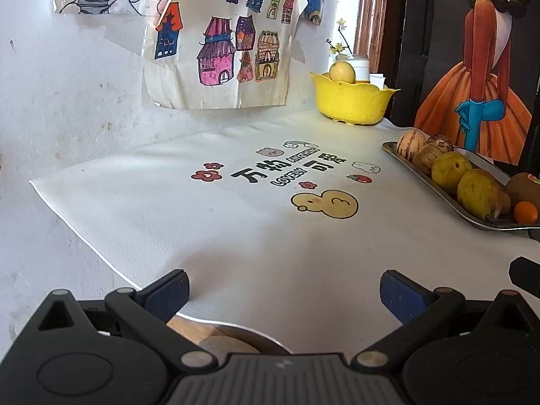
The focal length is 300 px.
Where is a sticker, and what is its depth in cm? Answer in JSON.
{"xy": [334, 203], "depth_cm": 28.3}
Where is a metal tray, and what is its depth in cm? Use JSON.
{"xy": [502, 225], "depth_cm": 24.9}
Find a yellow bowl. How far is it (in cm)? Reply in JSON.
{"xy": [347, 103], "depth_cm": 61.9}
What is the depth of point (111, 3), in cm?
24.7
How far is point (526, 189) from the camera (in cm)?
28.9
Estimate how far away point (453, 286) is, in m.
0.184
